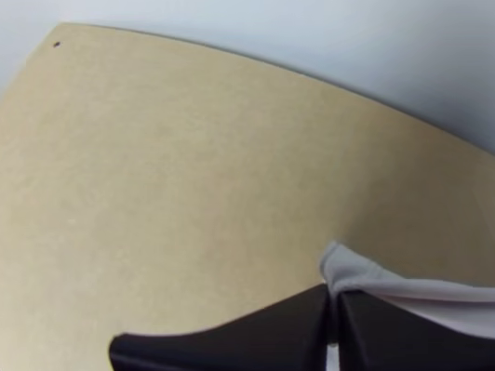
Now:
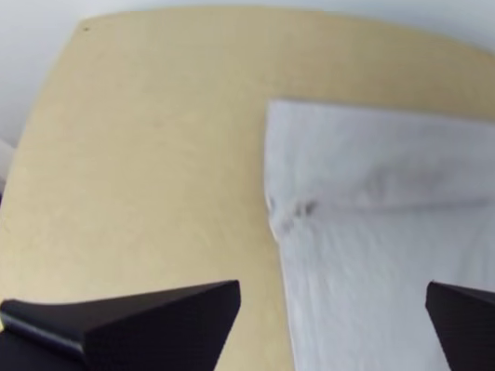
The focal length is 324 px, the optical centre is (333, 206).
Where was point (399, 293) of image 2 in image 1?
out of view
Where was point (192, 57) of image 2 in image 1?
[194, 179]
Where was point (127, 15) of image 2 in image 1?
[115, 33]
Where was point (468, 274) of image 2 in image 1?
out of view
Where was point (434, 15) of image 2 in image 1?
out of view
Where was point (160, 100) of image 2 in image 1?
[123, 274]
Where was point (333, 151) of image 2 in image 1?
out of view
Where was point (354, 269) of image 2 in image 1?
out of view
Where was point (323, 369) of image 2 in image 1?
out of view
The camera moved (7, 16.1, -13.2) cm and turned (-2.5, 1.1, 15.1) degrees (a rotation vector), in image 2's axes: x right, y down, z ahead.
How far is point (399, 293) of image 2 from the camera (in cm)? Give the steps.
Match in image 1: out of view, so can't triangulate
Estimated depth: about 25.7 cm
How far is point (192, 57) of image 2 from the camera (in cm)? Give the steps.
Match in image 1: (194, 179)
Lens distortion: too large to triangulate
Estimated depth: about 29.8 cm
